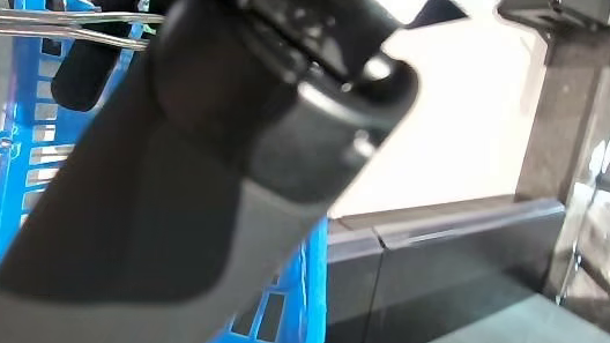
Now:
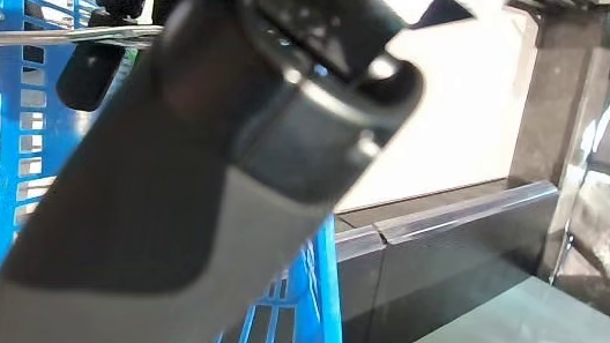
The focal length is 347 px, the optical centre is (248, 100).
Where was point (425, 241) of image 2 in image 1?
[424, 249]
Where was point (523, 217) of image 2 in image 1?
[528, 233]
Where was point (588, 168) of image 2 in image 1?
[597, 187]
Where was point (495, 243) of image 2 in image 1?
[497, 256]
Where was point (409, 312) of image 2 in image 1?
[407, 320]
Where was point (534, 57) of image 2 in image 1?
[542, 75]
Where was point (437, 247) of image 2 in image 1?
[436, 256]
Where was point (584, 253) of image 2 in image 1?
[592, 274]
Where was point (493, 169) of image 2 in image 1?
[499, 185]
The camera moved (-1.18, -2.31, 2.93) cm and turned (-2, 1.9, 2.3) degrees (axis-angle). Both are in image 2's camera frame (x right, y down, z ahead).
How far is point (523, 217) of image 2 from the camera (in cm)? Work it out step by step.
Same point in image 1: (528, 233)
Lens distortion: small
Without the rotation = (528, 233) rotated by (2, -1.9, -2.3) degrees = (511, 205)
Shift in x = 511 - 523 = -12 px
Pixels from centre = 511 - 248 = 263 px
Depth = (focal length * move right - pixels from centre * move ahead) / shift = (347 * (-1.18) - 263 * 2.93) / (-12) = (-409.46 - 770.59) / (-12) = -1180.05 / (-12) = 98.3 cm
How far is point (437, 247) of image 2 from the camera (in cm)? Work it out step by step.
Same point in image 1: (436, 256)
Lens distortion: small
Without the rotation = (436, 256) rotated by (2, -1.9, -2.3) degrees = (424, 232)
Shift in y = 232 - 247 = -15 px
Pixels from centre = 232 - 100 = 132 px
Depth = (focal length * move down - pixels from centre * move ahead) / shift = (347 * (-2.31) - 132 * 2.93) / (-15) = (-801.57 - 386.76) / (-15) = -1188.33 / (-15) = 79.2 cm
